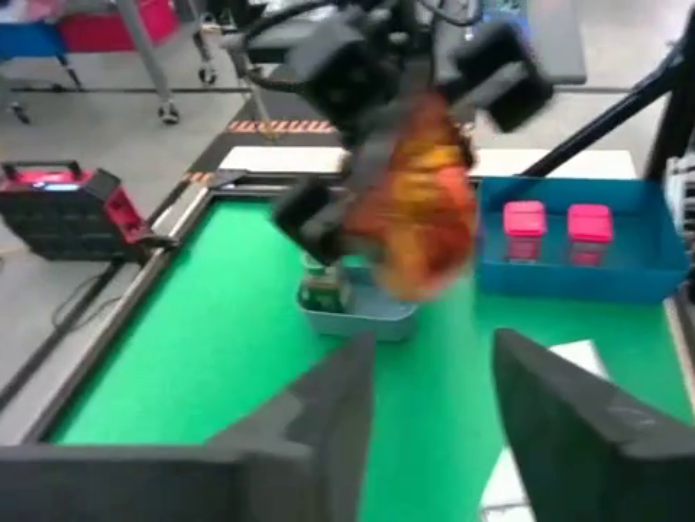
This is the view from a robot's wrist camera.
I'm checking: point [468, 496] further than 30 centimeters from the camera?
Yes
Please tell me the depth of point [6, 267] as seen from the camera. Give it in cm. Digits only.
231
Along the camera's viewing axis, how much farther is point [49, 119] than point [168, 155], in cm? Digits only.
61
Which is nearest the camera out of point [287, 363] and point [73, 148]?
point [287, 363]
